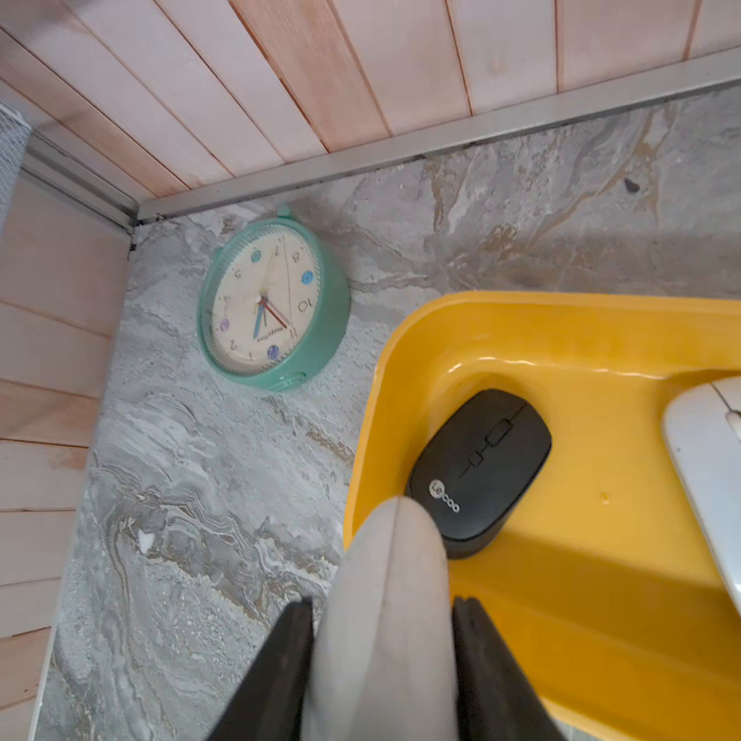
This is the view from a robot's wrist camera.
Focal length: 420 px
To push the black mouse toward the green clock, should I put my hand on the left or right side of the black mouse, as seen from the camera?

Right

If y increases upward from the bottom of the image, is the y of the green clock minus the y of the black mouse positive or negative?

Positive

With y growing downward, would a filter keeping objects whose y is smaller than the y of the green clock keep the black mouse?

No

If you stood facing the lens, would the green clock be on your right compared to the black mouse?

Yes

